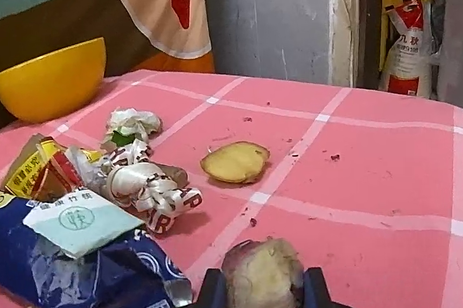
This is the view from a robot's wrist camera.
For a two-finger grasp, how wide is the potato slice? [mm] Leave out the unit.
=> 40
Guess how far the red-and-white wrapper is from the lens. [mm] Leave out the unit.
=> 151
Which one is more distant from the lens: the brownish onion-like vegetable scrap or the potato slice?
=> potato slice
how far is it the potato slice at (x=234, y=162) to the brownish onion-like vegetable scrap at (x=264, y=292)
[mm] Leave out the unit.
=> 99
